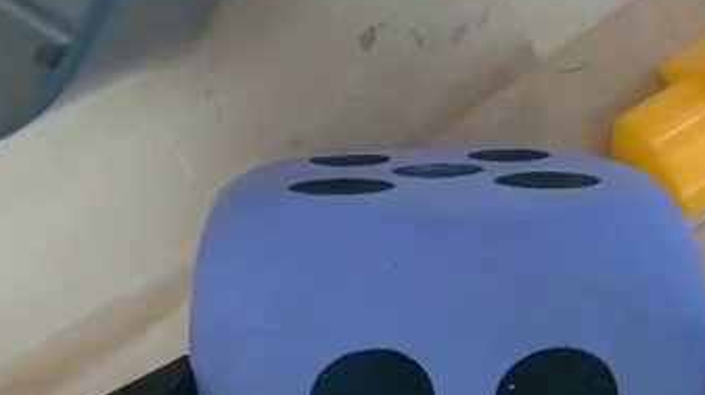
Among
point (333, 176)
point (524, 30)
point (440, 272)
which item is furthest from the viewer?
point (524, 30)

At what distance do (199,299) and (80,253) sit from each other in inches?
3.08

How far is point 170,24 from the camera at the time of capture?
14.5 centimetres

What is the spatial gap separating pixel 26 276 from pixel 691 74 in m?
0.15

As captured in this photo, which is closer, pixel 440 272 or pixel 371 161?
pixel 440 272

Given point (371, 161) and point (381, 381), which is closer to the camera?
point (381, 381)

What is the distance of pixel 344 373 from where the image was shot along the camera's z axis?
86 mm

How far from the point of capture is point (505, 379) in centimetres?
8.5

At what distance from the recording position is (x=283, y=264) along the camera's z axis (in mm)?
88

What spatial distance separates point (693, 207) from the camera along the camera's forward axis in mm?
130

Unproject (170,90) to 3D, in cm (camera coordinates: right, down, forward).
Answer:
(-3.9, -2.2, 14.9)

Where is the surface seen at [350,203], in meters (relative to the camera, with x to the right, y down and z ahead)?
(0.000, 0.001, 0.092)

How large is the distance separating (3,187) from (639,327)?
0.445 feet

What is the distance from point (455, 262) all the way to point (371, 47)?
7.3 cm

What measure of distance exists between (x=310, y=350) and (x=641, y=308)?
0.04 m

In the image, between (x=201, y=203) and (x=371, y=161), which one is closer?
(x=371, y=161)

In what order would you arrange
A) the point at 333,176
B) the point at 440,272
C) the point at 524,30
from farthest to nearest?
the point at 524,30 → the point at 333,176 → the point at 440,272

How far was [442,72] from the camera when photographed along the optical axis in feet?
0.48

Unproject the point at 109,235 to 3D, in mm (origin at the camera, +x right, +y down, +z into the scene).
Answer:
(-55, 9, 157)

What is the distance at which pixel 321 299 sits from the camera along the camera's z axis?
8.6 cm

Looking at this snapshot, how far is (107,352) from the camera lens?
0.537 ft

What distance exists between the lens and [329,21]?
0.14m

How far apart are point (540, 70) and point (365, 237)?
7.6 cm
